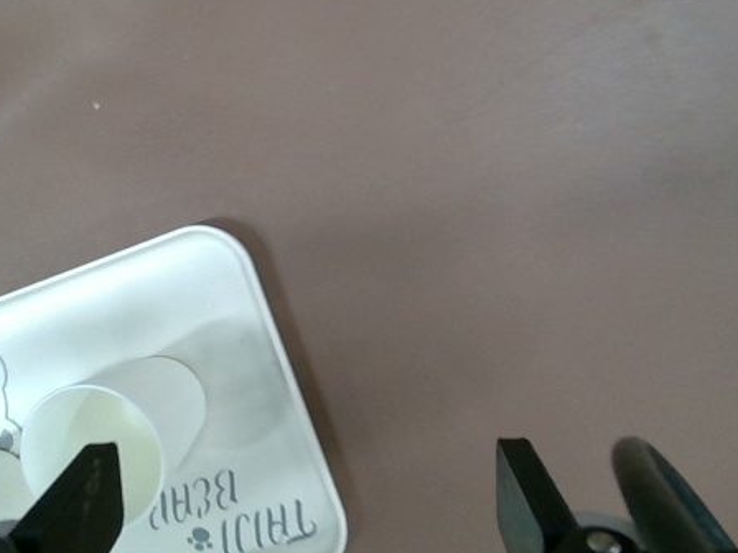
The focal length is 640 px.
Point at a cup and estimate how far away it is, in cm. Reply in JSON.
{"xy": [145, 405], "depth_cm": 31.6}
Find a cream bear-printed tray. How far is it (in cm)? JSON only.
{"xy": [244, 520], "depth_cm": 38.9}
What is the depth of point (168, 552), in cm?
39.9
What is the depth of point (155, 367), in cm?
37.0
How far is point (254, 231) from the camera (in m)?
0.376
